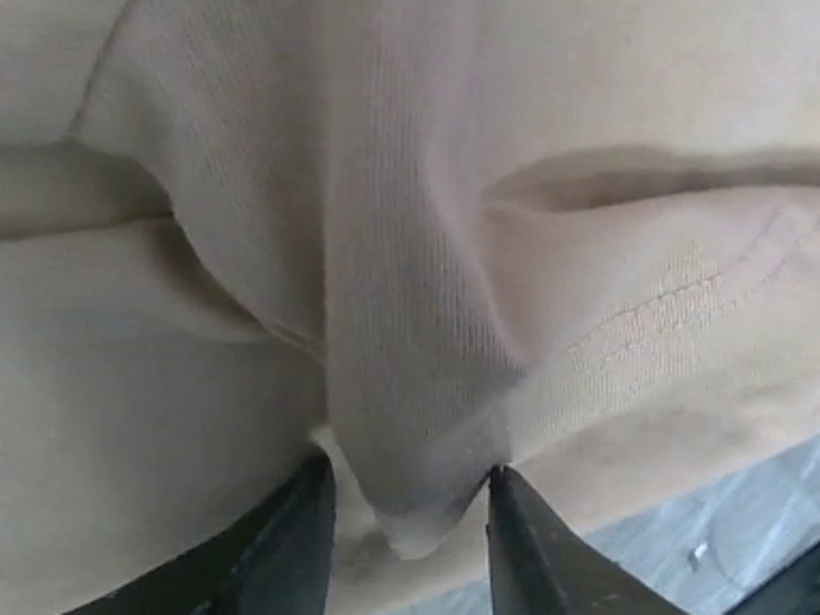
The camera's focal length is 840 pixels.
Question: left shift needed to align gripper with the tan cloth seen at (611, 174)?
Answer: No

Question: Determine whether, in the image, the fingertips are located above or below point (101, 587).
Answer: Above

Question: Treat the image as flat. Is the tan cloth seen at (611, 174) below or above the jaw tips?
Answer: Above

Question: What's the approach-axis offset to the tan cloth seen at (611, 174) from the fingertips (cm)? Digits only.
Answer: 2.8

